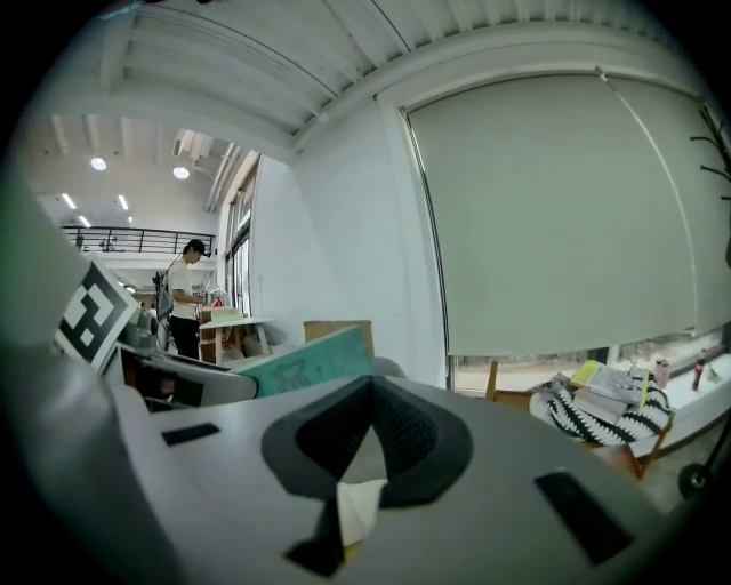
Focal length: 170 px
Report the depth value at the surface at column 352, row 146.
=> 1.04 meters
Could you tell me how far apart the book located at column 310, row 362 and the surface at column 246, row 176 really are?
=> 6.06 meters
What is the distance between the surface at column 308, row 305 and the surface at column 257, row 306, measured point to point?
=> 1.18 meters
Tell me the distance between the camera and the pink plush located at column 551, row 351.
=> I can't spot any pink plush.
